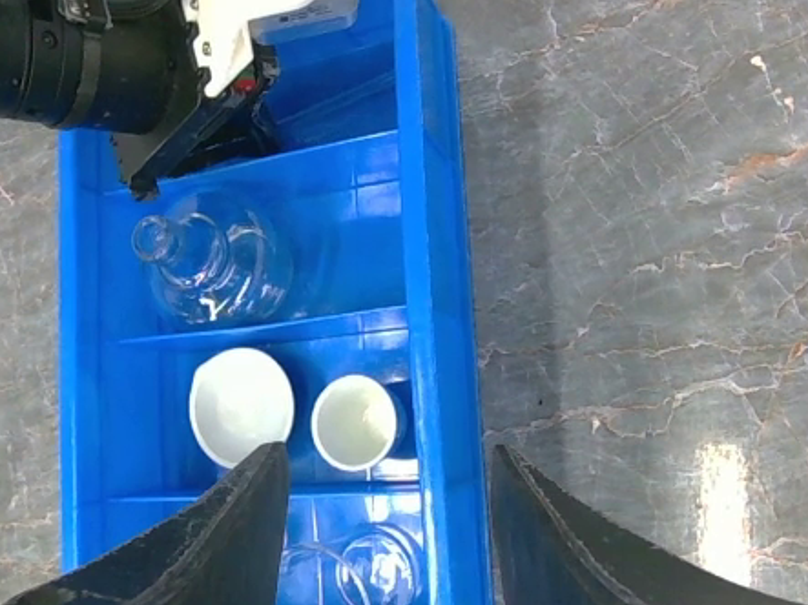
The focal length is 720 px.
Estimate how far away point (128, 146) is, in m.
0.322
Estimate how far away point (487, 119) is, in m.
0.377
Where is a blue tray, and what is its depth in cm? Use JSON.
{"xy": [362, 192], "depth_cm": 39.1}
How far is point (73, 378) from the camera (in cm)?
34.7
